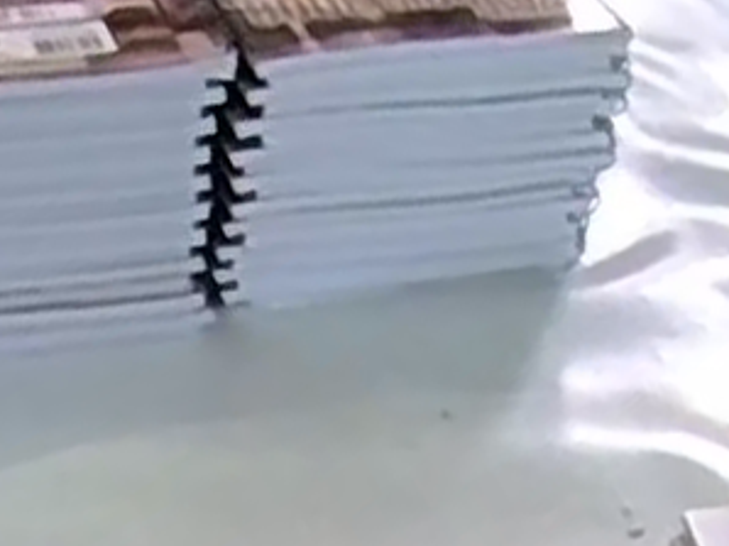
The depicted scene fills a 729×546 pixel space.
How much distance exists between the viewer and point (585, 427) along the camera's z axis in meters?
0.655

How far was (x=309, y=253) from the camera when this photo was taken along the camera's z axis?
69.2cm

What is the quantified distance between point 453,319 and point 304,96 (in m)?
0.117

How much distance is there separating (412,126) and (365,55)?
0.036 metres

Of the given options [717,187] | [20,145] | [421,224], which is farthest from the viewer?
[717,187]

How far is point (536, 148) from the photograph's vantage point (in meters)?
0.691

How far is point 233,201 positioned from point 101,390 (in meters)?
0.087

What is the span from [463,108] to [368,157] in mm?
41

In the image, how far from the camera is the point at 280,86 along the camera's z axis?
64.1 centimetres

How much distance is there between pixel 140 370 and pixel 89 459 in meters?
0.055

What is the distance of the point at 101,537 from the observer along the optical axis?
1.928 ft

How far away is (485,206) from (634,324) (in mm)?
78

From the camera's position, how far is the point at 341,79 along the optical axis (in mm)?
644

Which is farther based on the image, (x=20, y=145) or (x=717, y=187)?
(x=717, y=187)

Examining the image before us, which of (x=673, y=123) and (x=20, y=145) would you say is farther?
(x=673, y=123)

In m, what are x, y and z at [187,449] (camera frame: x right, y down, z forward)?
(-0.064, 0.064, 0.624)

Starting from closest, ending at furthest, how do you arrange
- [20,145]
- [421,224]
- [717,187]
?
[20,145] → [421,224] → [717,187]

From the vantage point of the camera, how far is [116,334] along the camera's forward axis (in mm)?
677

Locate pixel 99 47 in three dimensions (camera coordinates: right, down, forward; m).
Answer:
(-0.095, -0.080, 0.632)

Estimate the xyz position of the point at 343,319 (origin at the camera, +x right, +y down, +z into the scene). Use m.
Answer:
(-0.008, 0.019, 0.694)

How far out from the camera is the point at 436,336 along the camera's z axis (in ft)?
2.256

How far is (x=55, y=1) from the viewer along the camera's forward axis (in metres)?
0.658
